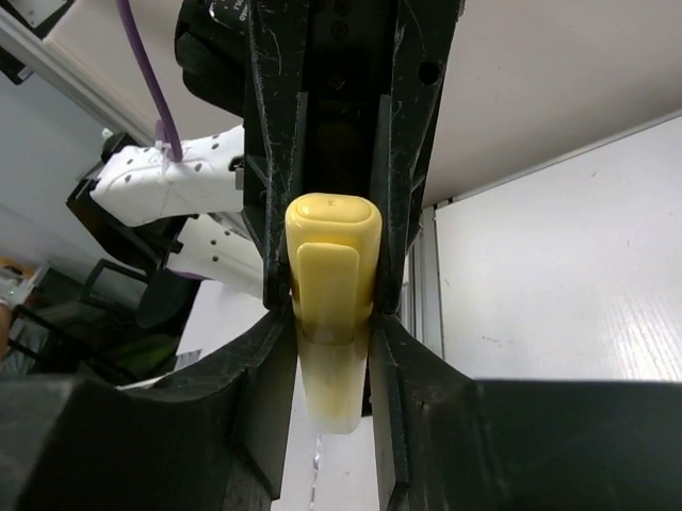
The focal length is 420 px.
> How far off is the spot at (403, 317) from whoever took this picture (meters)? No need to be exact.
About 0.63m from the camera.
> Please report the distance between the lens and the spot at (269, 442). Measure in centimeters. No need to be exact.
Roughly 9cm.
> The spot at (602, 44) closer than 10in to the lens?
No
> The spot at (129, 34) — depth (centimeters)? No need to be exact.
Around 23cm.
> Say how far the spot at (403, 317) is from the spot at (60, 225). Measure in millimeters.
approx 2704mm
